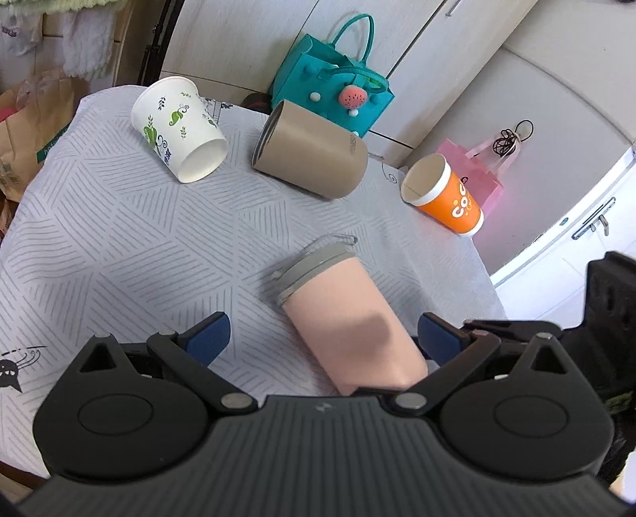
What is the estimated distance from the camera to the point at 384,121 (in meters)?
1.043

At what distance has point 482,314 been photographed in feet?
1.174

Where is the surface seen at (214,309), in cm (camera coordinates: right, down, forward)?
(-7.0, 4.3, 18.2)

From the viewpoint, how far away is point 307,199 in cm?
30.2

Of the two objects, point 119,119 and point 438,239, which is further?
point 438,239

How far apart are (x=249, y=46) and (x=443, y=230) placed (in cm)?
71.1

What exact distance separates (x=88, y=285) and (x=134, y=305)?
35 mm

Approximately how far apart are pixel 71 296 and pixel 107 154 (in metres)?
0.135

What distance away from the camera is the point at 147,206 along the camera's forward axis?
0.197m

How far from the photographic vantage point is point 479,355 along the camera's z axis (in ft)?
0.246

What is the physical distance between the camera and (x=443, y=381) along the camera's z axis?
6.6 centimetres

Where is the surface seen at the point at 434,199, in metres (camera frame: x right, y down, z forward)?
(0.158, -0.063, 0.392)

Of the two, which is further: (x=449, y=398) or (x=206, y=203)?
(x=206, y=203)

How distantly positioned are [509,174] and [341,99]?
60.5 centimetres

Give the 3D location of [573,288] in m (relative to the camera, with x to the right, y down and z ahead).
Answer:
(1.289, 0.226, 1.091)

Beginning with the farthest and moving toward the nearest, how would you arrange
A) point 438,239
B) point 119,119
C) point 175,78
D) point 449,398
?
point 438,239 → point 119,119 → point 175,78 → point 449,398

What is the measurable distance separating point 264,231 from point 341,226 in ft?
0.299

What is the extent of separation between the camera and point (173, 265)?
184mm

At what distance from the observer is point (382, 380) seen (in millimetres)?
159

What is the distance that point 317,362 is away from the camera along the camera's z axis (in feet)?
0.643

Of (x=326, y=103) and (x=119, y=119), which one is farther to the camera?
(x=326, y=103)

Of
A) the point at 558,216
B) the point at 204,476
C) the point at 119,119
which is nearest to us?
the point at 204,476

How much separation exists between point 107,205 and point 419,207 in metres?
0.386
